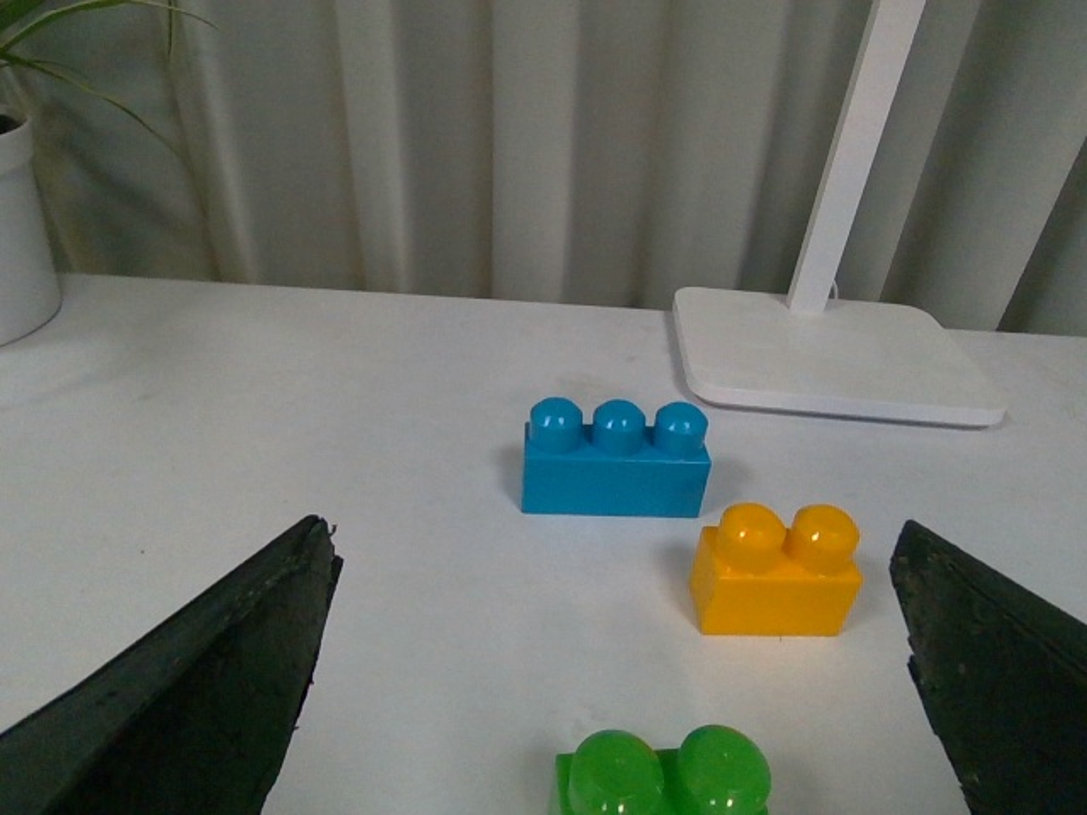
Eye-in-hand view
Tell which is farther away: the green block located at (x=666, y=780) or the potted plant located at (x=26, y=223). the potted plant
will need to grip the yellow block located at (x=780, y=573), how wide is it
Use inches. around 2.8 in
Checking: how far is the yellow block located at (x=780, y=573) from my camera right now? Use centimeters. around 28.4 cm
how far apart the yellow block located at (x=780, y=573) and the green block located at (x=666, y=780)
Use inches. around 4.3 in
